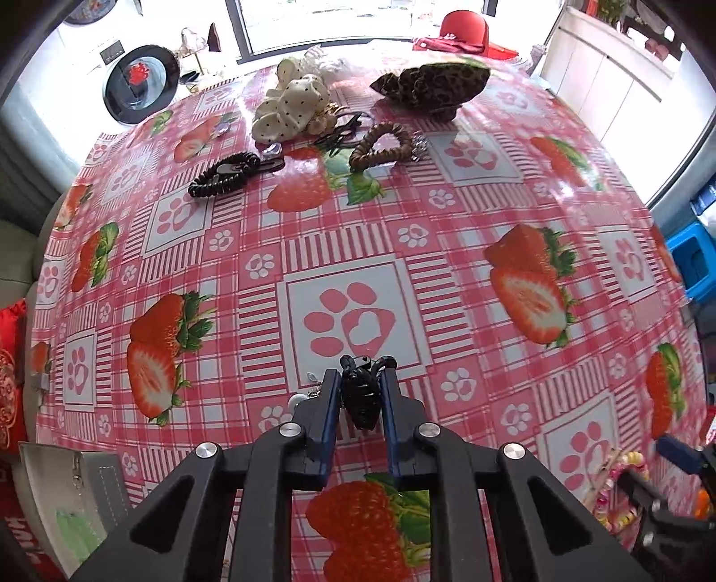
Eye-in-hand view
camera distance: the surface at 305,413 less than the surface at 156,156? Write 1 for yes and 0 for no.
1
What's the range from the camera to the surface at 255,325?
About 152 mm
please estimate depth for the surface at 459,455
About 66 mm
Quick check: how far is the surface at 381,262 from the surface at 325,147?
About 122 mm
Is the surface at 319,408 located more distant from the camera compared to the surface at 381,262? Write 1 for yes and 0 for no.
0
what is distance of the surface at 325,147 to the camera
About 204 mm
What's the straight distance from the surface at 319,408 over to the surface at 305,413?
About 5 mm
